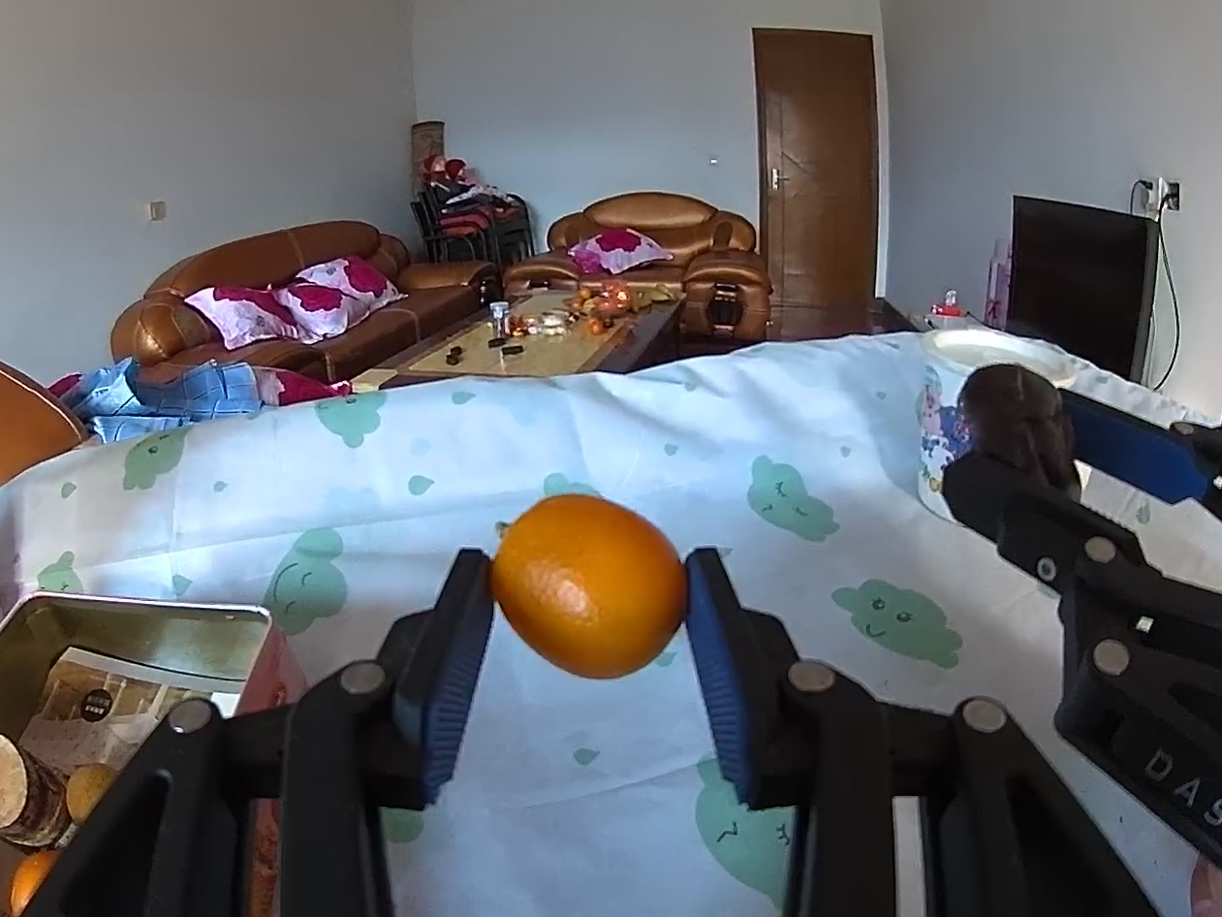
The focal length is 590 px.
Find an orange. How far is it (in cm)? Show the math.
Position in the image: (584, 576)
Endpoints: (506, 529), (669, 638)
Apparent size = sqrt((669 - 506)^2 + (638 - 529)^2) = 196 px
Physical size ≈ 3.8 cm
Distance = focal length * physical size / apparent size = 590 * 3.8 / 196 = 11.4 cm
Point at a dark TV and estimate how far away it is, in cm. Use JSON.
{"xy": [1085, 266], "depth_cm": 113.3}
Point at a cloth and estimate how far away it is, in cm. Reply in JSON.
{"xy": [579, 865], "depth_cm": 14.0}
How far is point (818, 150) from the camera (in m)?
3.69
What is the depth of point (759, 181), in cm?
386.2
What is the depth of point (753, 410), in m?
0.35
